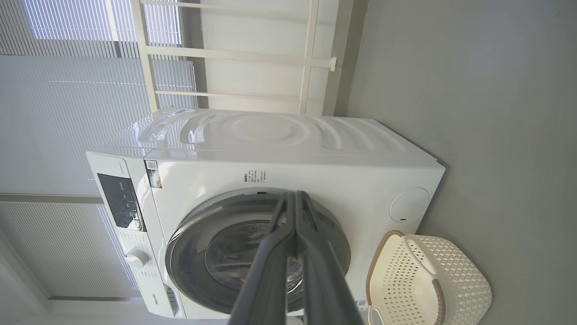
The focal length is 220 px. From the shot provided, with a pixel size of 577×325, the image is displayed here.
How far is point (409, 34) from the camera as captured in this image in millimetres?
699

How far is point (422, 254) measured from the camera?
45.9cm

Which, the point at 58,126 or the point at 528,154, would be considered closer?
the point at 528,154

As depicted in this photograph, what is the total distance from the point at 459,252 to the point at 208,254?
58.4 cm

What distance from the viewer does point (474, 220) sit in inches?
18.35

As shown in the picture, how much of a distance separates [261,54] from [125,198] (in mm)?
856

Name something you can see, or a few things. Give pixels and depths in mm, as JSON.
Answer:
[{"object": "white rack", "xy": [253, 59], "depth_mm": 1058}]

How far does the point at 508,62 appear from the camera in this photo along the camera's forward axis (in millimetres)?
395

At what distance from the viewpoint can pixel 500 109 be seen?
0.414m

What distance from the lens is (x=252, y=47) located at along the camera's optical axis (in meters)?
1.077

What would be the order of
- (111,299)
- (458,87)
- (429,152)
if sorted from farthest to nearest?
(111,299) → (429,152) → (458,87)

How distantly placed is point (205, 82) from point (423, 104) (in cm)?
96.7

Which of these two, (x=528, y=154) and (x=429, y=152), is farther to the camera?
(x=429, y=152)

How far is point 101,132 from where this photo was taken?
1186 mm

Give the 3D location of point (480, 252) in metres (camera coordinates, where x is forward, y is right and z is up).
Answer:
(0.449, 0.406, -0.191)

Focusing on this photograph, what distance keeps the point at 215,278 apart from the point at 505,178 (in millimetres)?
719

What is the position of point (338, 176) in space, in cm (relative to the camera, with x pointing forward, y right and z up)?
(48.9, 11.3, -3.4)

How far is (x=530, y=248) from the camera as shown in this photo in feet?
1.163
